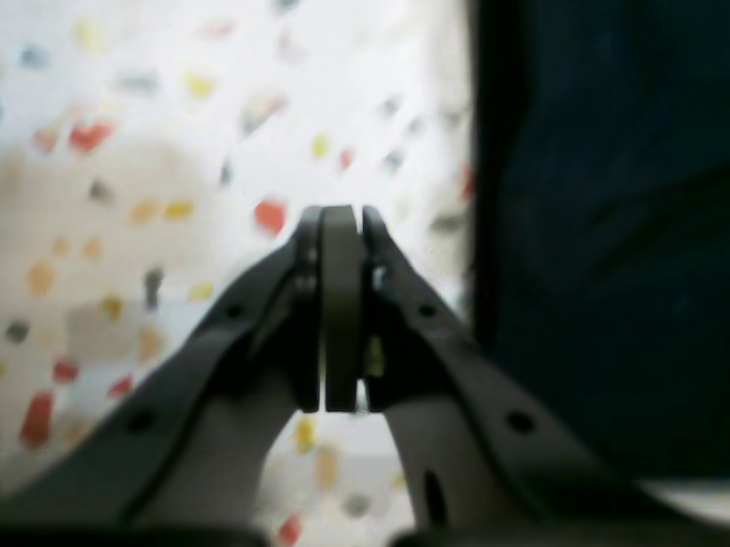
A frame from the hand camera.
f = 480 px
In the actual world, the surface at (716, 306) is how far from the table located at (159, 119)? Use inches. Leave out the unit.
8.0
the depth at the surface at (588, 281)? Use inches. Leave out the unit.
6.9
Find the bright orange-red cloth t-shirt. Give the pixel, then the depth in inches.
no bright orange-red cloth t-shirt in this image
